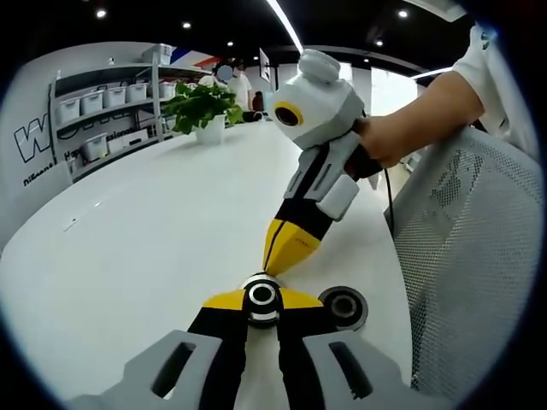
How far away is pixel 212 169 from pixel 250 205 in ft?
0.703

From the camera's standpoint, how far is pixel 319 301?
0.284ft

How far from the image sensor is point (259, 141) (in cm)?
72.9

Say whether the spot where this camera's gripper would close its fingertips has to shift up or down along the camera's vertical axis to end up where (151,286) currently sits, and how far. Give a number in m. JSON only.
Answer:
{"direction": "down", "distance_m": 0.020}

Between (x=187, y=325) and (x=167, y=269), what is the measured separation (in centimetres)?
7.1

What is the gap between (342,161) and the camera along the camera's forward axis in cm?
12.4

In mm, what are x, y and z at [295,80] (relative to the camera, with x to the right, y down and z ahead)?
(20, -104, 120)

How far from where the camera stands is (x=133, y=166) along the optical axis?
542 mm

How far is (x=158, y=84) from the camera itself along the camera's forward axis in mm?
1794

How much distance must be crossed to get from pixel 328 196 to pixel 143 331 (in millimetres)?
188

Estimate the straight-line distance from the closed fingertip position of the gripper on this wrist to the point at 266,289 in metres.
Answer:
0.017

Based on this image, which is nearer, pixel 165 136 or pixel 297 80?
pixel 297 80

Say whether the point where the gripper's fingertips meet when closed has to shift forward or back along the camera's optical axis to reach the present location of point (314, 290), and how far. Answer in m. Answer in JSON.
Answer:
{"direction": "forward", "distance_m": 0.029}

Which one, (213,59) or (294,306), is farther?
(213,59)

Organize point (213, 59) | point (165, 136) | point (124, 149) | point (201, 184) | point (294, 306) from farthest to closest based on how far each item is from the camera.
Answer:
1. point (213, 59)
2. point (165, 136)
3. point (124, 149)
4. point (201, 184)
5. point (294, 306)

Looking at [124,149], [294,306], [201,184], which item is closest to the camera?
[294,306]

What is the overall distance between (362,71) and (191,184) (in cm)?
612.4

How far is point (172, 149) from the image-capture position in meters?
0.737

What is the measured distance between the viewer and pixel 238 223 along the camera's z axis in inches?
9.19

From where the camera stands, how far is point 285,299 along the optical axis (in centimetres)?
9.4

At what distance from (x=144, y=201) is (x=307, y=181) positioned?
309 millimetres

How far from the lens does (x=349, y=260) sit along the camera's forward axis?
17.3cm

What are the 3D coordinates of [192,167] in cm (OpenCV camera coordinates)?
(-21.0, -11.0, 45.0)

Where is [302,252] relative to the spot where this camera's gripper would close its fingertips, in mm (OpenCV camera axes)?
(21, -25, 18)

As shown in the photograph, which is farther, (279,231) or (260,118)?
(260,118)

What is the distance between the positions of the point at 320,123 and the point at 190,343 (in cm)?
16.2

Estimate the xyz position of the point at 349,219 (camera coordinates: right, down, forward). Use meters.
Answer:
(0.111, 0.015, 0.237)
